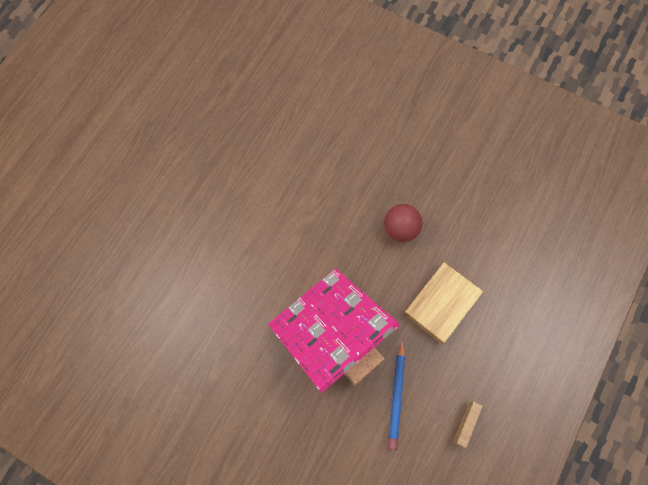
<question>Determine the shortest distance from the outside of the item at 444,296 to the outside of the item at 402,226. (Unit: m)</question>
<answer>0.05</answer>
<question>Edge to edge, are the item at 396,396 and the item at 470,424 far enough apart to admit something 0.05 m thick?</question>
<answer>Yep</answer>
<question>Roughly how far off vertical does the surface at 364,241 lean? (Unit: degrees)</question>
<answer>90</answer>
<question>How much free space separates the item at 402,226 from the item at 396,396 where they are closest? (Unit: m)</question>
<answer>0.14</answer>
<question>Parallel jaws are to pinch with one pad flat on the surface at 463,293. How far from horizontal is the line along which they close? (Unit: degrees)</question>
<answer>90</answer>
